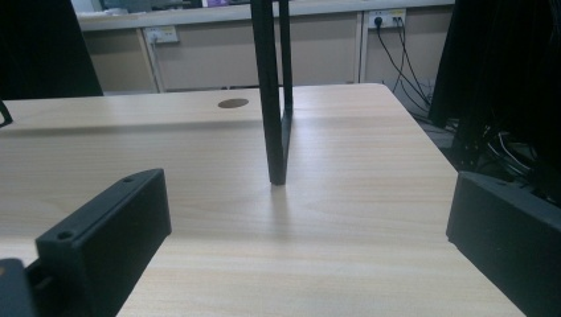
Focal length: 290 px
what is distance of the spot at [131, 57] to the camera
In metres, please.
1.666 metres
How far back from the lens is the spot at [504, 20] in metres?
1.010 metres
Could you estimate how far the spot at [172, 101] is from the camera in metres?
0.513 metres
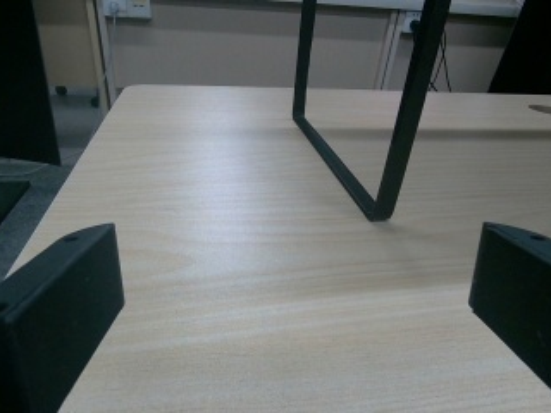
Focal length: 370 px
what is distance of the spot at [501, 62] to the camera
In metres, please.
1.443 metres
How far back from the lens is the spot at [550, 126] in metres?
0.459 metres
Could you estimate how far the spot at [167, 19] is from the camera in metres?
1.407 metres
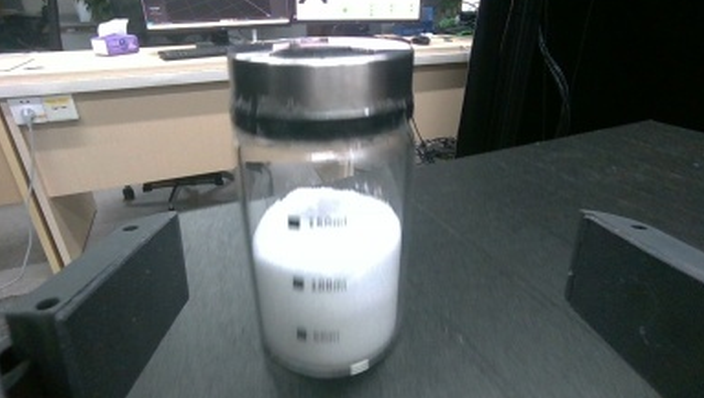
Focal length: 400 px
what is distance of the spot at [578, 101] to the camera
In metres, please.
1.385 metres
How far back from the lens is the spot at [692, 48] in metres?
1.088 metres
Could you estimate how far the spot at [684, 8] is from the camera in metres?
1.084 metres
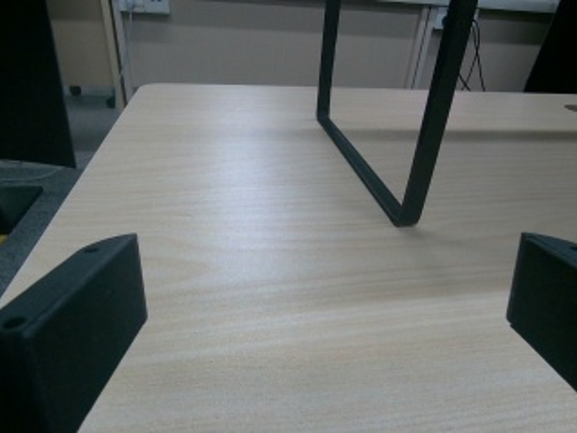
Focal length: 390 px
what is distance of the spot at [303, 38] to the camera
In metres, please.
1.498 metres
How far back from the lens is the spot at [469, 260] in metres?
0.201 metres
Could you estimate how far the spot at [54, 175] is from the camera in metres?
1.559 metres
